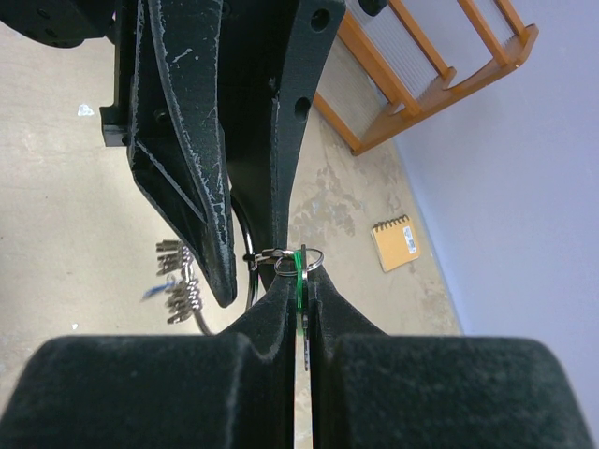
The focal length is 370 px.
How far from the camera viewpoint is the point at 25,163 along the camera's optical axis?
39.8 cm

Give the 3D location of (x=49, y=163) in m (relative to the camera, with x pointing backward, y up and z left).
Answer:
(-0.410, 0.075, 0.290)

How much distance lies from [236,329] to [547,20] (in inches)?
26.09

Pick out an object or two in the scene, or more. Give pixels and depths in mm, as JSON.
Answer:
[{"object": "green-tag key", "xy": [299, 273], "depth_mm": 126}]

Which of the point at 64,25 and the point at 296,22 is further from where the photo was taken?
the point at 64,25

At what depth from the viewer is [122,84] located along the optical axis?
0.148m

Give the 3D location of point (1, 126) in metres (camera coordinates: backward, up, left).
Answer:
(-0.393, 0.111, 0.330)

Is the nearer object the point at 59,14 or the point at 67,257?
the point at 59,14

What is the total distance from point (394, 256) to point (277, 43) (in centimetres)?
57.1

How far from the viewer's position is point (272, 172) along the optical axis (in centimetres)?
15.1

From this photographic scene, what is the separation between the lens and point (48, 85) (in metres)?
0.425

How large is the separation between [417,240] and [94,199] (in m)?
0.550

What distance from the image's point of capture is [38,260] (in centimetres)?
38.8

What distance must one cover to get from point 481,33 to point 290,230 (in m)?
0.354

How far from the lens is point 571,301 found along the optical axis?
601mm

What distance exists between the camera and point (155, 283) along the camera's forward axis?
17.61 inches

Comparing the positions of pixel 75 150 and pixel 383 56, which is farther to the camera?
pixel 383 56

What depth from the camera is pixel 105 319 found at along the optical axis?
0.411 meters
